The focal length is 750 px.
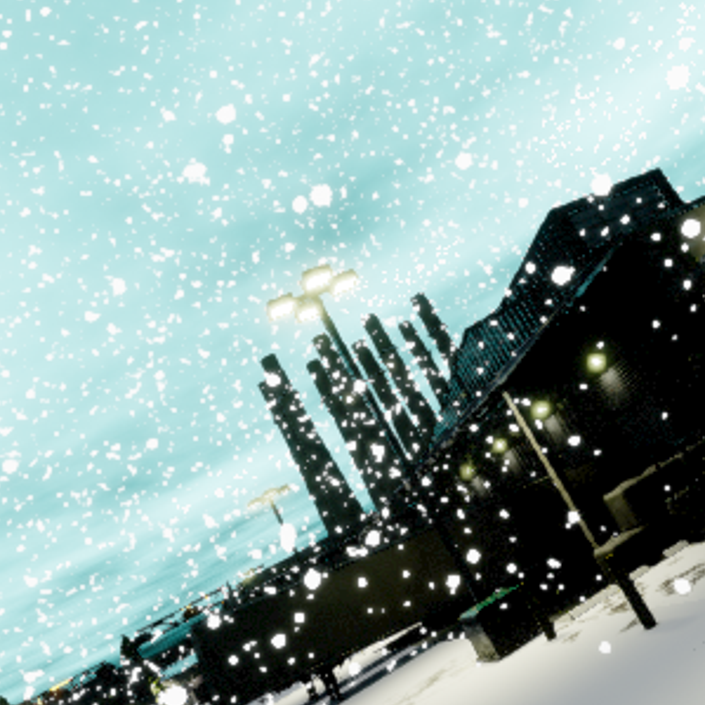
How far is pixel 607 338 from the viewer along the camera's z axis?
24248 mm

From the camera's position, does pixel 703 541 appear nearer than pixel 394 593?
Yes

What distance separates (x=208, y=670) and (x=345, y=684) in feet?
23.5

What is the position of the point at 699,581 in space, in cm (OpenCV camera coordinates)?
(614, 406, 1260)

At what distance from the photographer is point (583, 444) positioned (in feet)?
92.9

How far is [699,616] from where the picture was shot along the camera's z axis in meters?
9.79

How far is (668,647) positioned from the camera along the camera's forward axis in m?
9.19

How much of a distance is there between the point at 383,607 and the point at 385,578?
0.92 meters

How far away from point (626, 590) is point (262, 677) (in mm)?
15490

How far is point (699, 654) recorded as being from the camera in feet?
27.0

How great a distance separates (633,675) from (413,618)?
1632cm

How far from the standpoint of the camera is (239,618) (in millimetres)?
23672

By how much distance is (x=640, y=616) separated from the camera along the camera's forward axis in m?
10.7

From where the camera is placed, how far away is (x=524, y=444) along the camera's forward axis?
32.2m

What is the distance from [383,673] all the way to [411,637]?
1470cm

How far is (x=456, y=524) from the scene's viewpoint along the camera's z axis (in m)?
25.9

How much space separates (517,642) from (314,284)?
957 cm

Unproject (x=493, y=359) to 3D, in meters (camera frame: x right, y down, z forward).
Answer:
(6.17, 0.41, 31.83)

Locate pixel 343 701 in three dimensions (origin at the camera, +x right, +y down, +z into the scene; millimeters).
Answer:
(-213, 11059, 23252)
